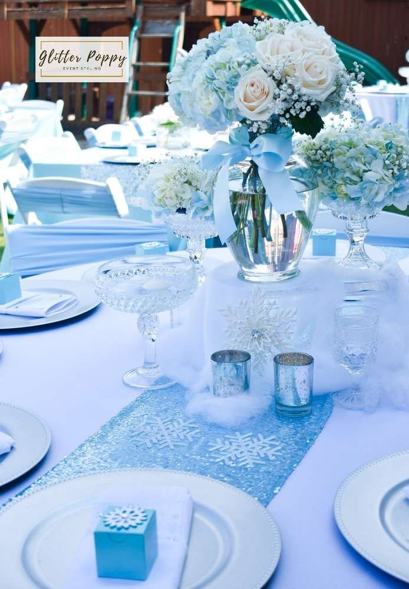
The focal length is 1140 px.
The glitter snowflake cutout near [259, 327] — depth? about 5.4 ft
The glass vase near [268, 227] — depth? about 5.7 ft
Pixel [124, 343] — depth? about 6.1 ft
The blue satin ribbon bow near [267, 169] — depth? about 5.4 ft
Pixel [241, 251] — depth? about 5.7 ft
